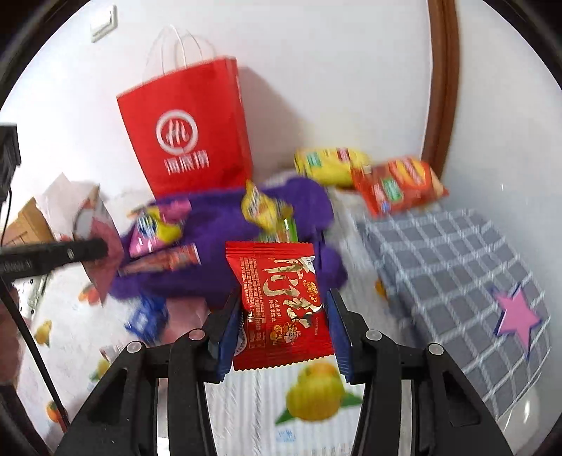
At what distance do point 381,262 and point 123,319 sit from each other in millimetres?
353

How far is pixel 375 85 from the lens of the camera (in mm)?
369

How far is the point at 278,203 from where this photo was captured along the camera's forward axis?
1.069 feet

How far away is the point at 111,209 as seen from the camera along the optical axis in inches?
17.95

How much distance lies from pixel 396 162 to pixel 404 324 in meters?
0.297

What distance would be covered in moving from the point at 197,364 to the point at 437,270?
265mm

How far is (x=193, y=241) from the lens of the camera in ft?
1.059

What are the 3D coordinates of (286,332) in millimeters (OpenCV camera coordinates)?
(1, 47, 101)

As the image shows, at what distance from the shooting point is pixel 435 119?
0.388 metres

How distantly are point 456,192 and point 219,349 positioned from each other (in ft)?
1.974

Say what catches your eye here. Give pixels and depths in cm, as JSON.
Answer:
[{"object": "grey checked folded cloth", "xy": [450, 267], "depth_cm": 21.8}, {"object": "red snack packet", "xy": [278, 305], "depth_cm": 10.5}]

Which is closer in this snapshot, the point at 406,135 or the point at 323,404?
the point at 323,404

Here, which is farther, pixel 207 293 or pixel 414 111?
pixel 414 111

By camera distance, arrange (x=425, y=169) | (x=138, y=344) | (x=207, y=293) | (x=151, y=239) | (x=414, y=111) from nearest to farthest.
1. (x=138, y=344)
2. (x=207, y=293)
3. (x=151, y=239)
4. (x=425, y=169)
5. (x=414, y=111)

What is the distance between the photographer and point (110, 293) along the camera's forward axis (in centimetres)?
24.1

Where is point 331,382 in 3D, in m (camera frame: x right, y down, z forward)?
(0.044, 0.135, 0.167)

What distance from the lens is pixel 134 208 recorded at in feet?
1.448

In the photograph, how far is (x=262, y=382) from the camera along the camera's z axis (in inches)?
6.79
